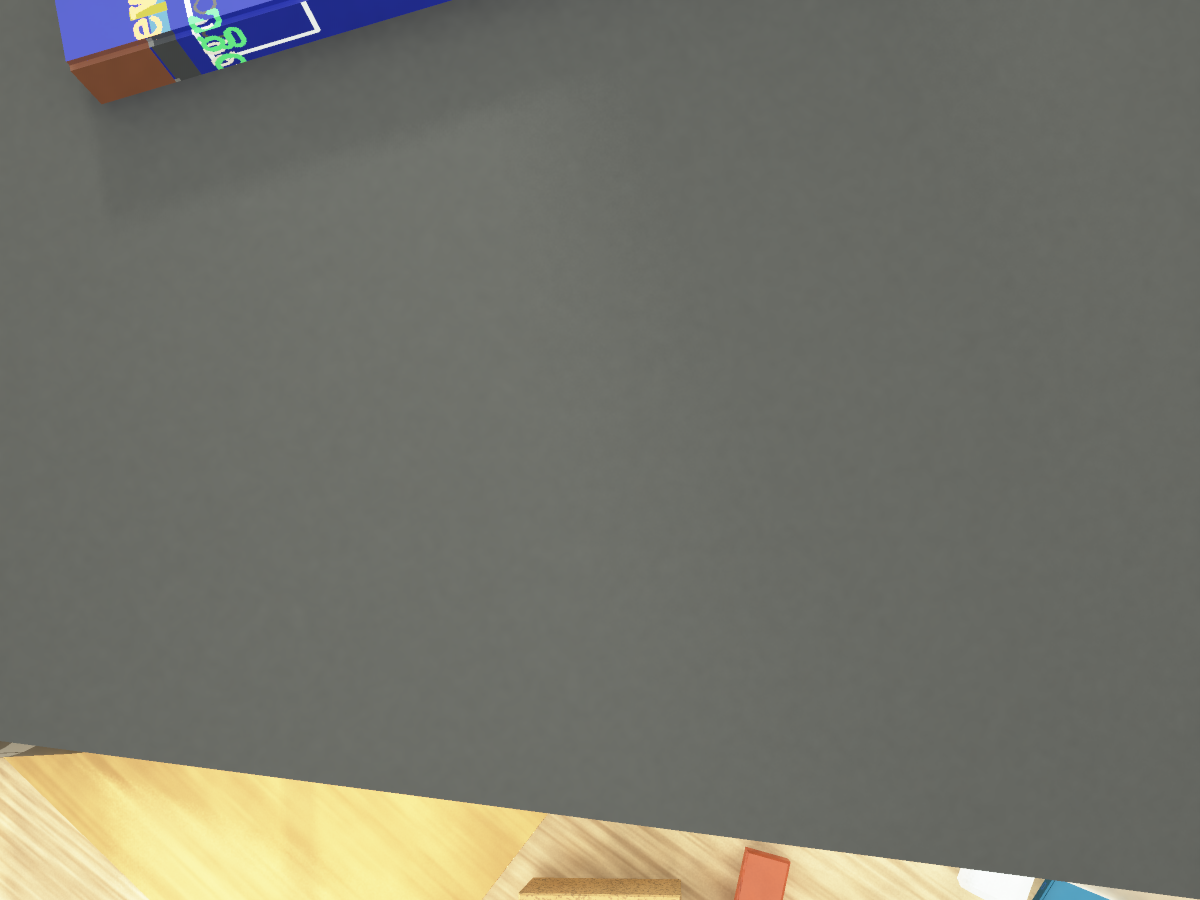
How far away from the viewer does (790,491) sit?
15.0 centimetres

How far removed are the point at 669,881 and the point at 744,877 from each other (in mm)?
36

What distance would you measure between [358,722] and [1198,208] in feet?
0.457

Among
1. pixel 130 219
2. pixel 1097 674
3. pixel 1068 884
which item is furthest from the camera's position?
pixel 1068 884

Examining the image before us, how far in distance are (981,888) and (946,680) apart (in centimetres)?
39.1

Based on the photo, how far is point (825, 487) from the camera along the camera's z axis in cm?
14.9

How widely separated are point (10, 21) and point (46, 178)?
3.1cm

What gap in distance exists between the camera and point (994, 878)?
18.70 inches

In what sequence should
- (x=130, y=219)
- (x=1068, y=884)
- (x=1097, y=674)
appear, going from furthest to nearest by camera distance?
(x=1068, y=884)
(x=130, y=219)
(x=1097, y=674)

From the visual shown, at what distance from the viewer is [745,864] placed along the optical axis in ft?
1.641

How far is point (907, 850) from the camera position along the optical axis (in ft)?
0.450

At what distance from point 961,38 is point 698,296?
0.058m

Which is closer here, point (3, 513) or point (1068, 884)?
point (3, 513)

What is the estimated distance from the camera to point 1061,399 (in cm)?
15.0

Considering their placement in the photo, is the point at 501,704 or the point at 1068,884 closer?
the point at 501,704

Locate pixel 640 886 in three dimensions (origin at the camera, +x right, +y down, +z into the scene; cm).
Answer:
(1.8, 19.9, 49.1)

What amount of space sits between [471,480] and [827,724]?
0.193 feet

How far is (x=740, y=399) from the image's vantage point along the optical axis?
15.3 centimetres

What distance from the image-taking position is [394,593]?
15.0cm

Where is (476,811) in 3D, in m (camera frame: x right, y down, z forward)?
(-0.060, 0.177, 0.527)

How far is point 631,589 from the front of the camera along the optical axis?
14.8 cm

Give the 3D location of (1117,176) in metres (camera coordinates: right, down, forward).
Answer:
(0.076, -0.040, 0.158)
